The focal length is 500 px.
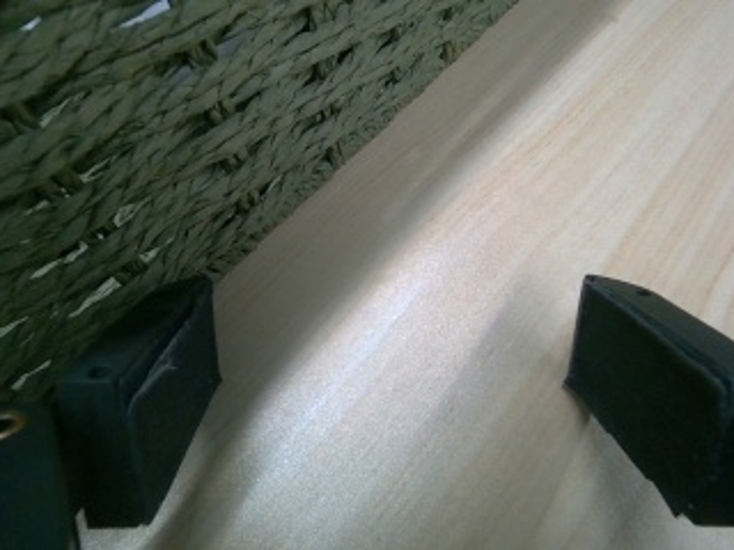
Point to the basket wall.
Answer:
[90,147]

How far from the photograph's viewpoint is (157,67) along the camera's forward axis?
8.6 cm

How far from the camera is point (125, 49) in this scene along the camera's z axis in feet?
0.260

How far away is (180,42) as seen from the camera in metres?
0.086

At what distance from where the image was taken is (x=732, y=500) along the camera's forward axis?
70 mm

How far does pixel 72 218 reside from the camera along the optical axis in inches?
3.53

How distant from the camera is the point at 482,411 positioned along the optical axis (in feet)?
0.388

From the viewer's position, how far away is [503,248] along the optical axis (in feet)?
0.454

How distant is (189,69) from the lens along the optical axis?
0.091 meters
